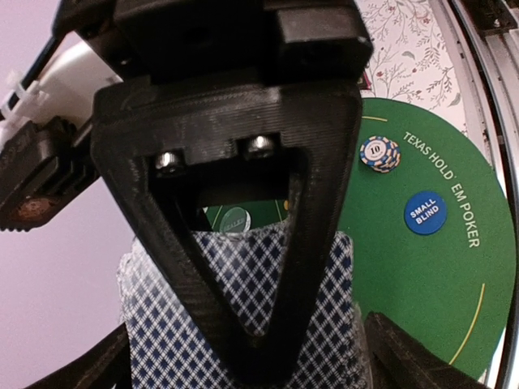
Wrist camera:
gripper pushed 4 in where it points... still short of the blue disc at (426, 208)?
yes
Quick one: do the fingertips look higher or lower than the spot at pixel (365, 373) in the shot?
higher
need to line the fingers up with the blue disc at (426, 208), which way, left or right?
right
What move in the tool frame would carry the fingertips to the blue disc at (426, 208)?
right 7.1 in / down 1.6 in / forward 6.4 in
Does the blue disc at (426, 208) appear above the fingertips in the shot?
yes
